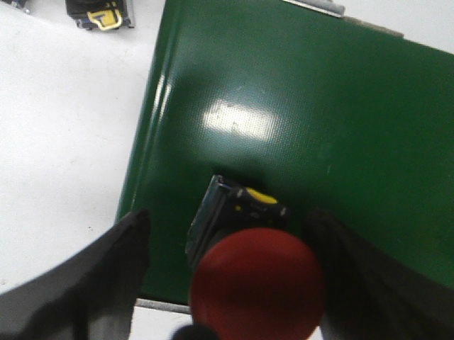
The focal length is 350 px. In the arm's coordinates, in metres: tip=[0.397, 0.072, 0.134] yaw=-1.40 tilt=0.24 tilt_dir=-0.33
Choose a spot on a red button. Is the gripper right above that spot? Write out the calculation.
Red button: pixel (257, 288)
Where the gripper would land: (226, 254)
Error right in the picture ~ 0.005 m
Error up in the picture ~ 0.000 m
Picture right, in the arm's axes = (cos(yaw), sin(yaw)) = (cos(-1.40), sin(-1.40)) = (0.170, -0.985)
Picture up, in the arm's axes = (-sin(yaw), cos(yaw)) = (0.985, 0.170)
Move = error right * picture right + error up * picture up = 0.005 * (0.170, -0.985) + 0.000 * (0.985, 0.170) = (0.001, -0.005) m
Target = tip + move = (0.397, 0.072) + (0.001, -0.005) = (0.398, 0.067) m
Length of the move = sqrt(0.001**2 + (-0.005)**2) = 0.005 m
Lined up (within 0.02 m)? 0.005 < 0.02, so yes
